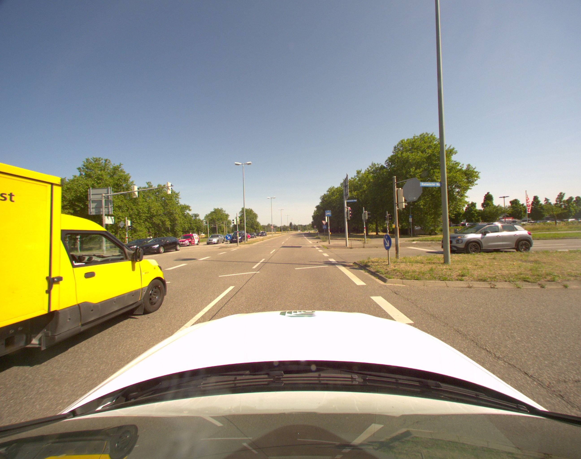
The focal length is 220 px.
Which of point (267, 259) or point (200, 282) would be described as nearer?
point (200, 282)

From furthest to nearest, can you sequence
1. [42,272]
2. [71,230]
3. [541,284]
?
1. [541,284]
2. [71,230]
3. [42,272]

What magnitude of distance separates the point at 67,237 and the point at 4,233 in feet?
2.76

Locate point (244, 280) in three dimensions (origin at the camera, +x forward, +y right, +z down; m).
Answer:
(6.69, -1.53, 1.58)

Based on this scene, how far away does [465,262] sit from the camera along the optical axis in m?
8.03

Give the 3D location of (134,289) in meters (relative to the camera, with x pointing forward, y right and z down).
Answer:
(3.72, -2.74, 1.03)

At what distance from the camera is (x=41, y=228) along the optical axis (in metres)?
2.52

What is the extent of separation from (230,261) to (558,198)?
3477 inches

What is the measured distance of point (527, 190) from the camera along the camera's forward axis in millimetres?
40376

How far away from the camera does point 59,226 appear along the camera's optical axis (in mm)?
2724

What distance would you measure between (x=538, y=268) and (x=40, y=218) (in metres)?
11.4

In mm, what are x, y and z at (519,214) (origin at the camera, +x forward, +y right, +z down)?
(68396, 70651, -4213)

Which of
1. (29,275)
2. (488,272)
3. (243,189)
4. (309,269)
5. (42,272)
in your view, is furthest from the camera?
(243,189)

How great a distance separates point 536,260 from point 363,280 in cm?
708

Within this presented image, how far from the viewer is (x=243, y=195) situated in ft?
91.2

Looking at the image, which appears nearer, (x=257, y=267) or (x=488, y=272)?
(x=488, y=272)

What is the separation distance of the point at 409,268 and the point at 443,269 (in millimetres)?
955

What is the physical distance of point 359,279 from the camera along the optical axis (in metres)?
6.55

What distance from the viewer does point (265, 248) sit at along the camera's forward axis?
771 inches

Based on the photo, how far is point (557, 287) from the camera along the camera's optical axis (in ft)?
16.9

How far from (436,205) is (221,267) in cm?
3207

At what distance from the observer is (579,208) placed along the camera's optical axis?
56097 mm

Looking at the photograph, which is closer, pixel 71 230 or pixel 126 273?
pixel 71 230
